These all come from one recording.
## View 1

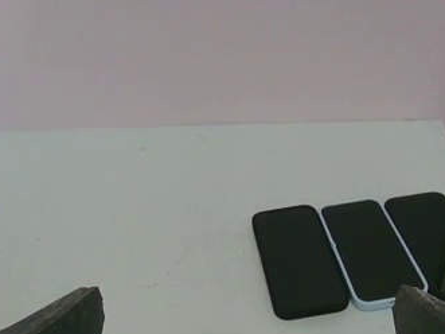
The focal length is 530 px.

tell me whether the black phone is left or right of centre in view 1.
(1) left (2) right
2
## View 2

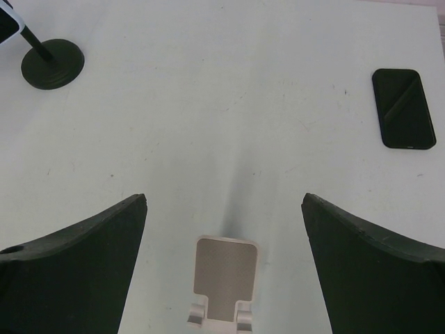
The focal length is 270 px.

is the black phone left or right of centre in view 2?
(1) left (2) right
2
